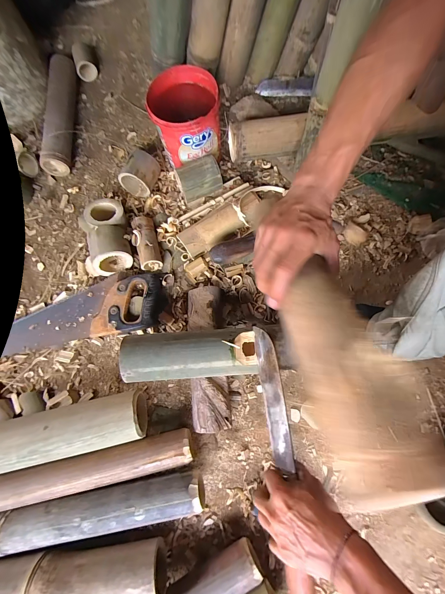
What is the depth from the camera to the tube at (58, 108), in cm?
64.8
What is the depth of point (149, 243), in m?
0.526
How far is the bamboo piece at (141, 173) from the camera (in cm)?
59.0
